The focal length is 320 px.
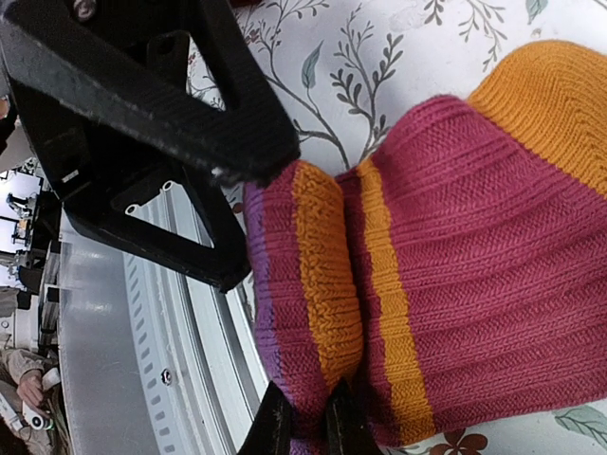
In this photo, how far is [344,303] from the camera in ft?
0.27

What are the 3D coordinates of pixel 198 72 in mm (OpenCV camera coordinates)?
(-84, -121, 227)

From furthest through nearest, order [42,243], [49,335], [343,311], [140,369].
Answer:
[42,243]
[49,335]
[140,369]
[343,311]

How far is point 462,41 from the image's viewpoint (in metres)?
0.09

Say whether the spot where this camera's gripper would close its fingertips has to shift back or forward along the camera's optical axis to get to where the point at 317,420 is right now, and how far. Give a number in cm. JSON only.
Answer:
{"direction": "back", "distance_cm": 2.4}

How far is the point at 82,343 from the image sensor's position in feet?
1.05

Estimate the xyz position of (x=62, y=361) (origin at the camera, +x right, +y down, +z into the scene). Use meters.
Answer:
(-0.432, 0.242, 0.428)

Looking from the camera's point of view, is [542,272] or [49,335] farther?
[49,335]

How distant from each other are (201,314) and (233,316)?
0.03 m

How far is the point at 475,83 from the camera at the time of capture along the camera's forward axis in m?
0.09

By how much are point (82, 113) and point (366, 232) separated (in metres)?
0.08

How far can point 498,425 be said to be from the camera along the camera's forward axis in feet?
0.22

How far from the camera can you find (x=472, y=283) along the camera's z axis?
70mm

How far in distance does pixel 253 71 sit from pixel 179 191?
0.15m

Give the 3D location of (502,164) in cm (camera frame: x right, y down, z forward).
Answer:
(4.6, -1.4, 6.6)

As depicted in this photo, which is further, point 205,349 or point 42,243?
point 42,243

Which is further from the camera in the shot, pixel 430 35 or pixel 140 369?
pixel 140 369

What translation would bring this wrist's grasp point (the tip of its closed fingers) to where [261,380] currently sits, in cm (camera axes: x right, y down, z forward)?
(-2.0, 1.2, 3.1)

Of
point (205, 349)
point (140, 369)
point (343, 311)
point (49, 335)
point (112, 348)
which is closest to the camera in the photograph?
point (343, 311)

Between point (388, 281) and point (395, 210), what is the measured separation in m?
0.02

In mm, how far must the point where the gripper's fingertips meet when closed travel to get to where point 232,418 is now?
63

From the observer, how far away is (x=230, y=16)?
0.07 meters

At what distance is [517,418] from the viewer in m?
0.06

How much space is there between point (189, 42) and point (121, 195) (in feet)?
0.21

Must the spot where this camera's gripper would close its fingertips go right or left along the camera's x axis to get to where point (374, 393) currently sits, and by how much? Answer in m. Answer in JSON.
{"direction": "right", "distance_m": 0.018}

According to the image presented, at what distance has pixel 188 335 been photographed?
0.533ft

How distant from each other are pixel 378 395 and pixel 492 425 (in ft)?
0.11
